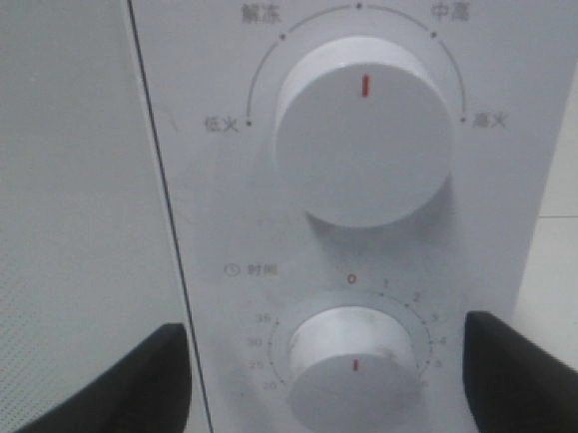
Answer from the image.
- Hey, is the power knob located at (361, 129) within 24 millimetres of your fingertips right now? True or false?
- False
